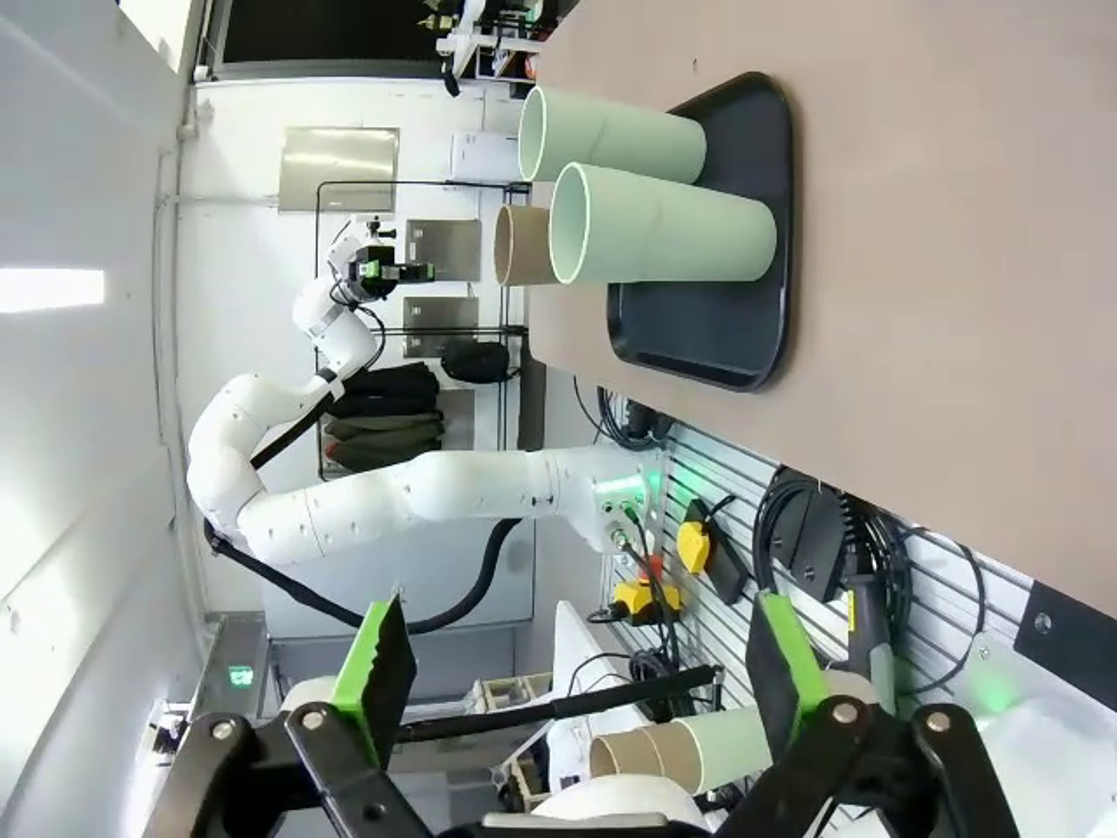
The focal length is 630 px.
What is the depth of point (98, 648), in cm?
236.7
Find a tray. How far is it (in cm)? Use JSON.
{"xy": [716, 332], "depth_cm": 54.7}
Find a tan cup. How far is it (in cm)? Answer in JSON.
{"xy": [520, 248], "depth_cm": 59.8}
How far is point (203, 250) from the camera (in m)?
3.739
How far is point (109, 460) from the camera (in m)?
2.772
